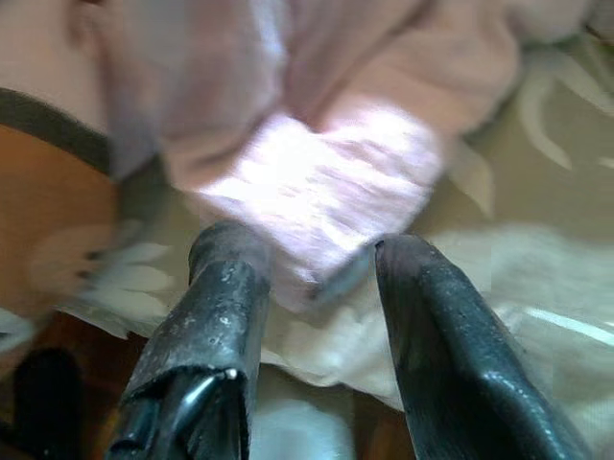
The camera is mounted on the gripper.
Query: How long would a straight line from the surface at (545, 115) to the surface at (318, 141) be? Answer in a sentence.
Result: It comes to 3.3 inches.
Query: The surface at (517, 216) to the surface at (232, 186), how far? Tell me briefly.
Result: 3.9 inches
Query: Depth to the surface at (517, 216), please. Answer in a sentence.
Result: It's 5.2 inches away.
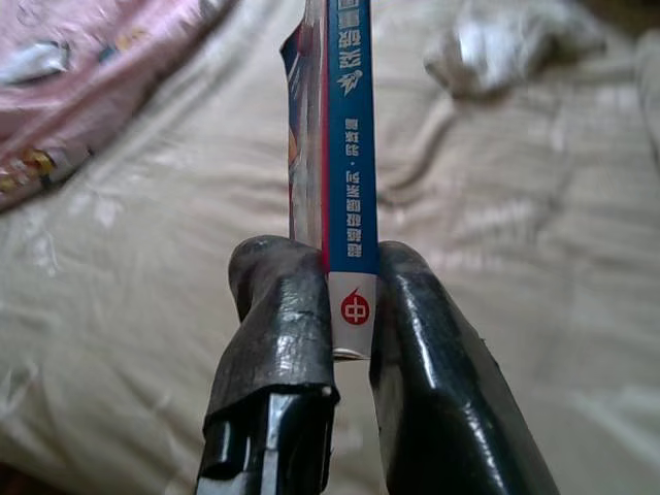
Query: How long would a straight line from the surface at (80, 29) to the surface at (345, 80) be? Answer in a sentence.
Result: It comes to 30.6 inches.
Query: The surface at (630, 456) to the surface at (271, 302), how far? Tell me briefly.
Result: 12.8 inches
Query: Depth to the surface at (345, 80), please. Answer in a sentence.
Result: It's 3.6 inches away.
